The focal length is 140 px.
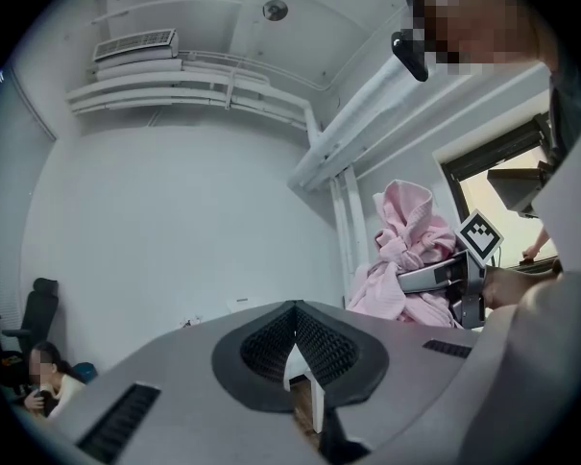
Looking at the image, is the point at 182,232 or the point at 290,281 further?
the point at 290,281

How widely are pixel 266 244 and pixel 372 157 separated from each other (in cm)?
118.7

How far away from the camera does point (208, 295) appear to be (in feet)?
3.11

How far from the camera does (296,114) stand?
4.136ft

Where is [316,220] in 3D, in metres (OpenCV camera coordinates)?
(0.270, -0.125, 1.487)

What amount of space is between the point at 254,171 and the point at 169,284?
119.5 centimetres

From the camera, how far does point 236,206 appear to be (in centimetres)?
117.4

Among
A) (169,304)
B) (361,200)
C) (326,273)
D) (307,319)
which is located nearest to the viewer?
(307,319)

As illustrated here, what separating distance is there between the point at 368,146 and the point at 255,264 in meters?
1.24

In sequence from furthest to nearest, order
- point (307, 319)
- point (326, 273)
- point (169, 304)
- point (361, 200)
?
point (326, 273) > point (361, 200) > point (169, 304) > point (307, 319)

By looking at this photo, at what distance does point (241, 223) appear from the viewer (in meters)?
1.16

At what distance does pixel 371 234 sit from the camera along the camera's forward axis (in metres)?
1.14

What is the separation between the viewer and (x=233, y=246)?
110.3cm

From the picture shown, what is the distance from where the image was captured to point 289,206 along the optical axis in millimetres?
1387

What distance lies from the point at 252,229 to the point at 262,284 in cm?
46.6

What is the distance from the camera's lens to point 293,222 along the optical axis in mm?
1368

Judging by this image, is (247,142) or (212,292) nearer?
(212,292)

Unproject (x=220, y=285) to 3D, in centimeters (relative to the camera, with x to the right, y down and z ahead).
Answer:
(-52.6, 40.1, 99.9)

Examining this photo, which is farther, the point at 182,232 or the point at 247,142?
the point at 247,142

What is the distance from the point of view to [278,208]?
1.33 m

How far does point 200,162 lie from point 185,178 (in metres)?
0.19

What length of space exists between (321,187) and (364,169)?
0.52m

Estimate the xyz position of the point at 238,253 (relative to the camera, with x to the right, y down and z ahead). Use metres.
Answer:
(-0.409, 0.164, 1.107)
